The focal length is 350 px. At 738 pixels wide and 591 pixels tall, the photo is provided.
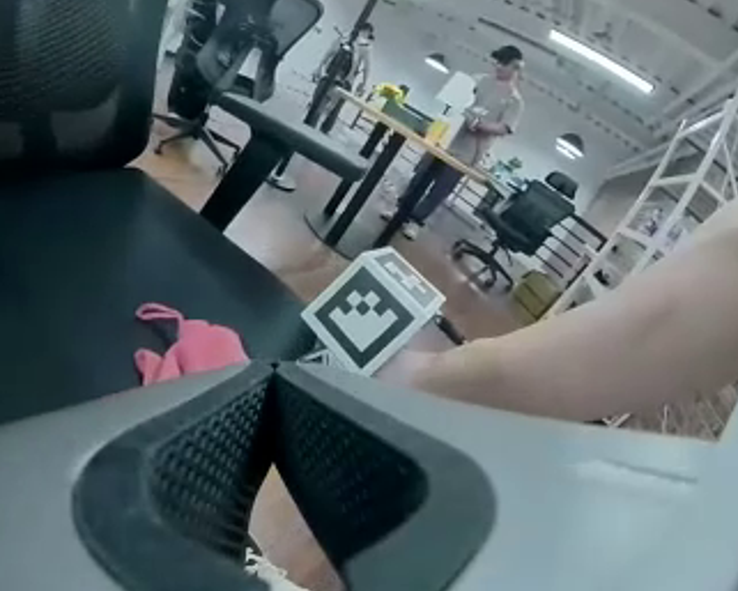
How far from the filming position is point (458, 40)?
4.06m

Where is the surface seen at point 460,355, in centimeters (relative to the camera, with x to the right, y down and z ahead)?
(6.1, 4.0, 24.4)

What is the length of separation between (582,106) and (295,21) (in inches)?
178.36

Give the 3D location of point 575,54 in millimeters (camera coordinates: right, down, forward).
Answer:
(2438, -2392, 3135)

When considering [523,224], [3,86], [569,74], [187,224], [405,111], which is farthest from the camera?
[569,74]

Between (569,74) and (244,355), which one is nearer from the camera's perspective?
(244,355)

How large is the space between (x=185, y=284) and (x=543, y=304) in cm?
310.2

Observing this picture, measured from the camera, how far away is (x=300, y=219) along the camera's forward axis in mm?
1827

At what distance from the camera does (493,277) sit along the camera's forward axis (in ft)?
9.99

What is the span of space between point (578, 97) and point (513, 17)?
1371 millimetres

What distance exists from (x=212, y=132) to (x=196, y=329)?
181.7cm

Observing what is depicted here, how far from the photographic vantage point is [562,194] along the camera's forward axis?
10.171ft

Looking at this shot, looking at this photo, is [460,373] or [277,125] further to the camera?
[277,125]

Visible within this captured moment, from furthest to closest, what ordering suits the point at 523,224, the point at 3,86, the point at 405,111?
the point at 523,224 → the point at 405,111 → the point at 3,86

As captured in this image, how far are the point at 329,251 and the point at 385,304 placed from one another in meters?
1.54

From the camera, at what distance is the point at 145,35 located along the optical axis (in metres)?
0.33

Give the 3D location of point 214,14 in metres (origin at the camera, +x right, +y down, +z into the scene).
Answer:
(-0.599, -1.187, 1.055)

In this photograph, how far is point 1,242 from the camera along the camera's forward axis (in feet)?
0.75

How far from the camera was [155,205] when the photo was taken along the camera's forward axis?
0.42 meters

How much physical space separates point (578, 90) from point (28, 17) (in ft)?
18.33

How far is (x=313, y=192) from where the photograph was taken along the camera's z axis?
2207 mm

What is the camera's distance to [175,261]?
15.00 inches

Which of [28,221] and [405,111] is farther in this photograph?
[405,111]
